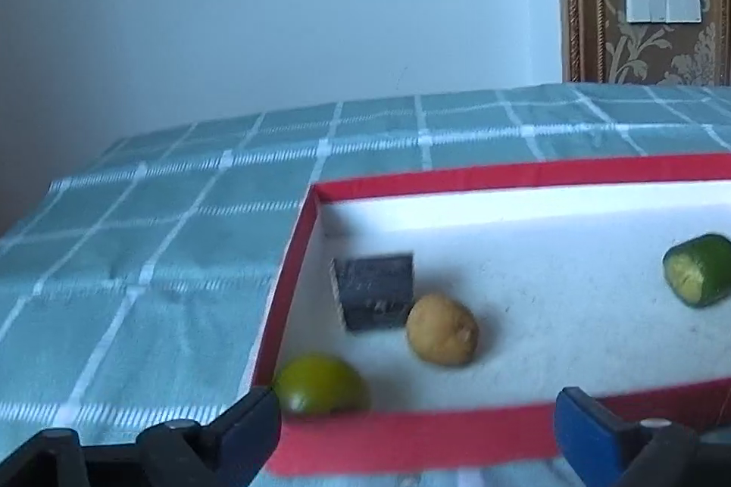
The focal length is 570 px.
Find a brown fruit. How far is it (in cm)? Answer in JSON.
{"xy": [443, 330], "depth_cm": 21.8}
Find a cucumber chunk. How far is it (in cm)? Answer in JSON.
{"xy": [702, 270], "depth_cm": 23.7}
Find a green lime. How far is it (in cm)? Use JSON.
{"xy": [320, 383], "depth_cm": 18.4}
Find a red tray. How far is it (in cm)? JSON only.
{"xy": [405, 454], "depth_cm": 17.8}
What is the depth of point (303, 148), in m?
0.495
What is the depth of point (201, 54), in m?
0.745
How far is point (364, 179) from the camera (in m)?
0.330
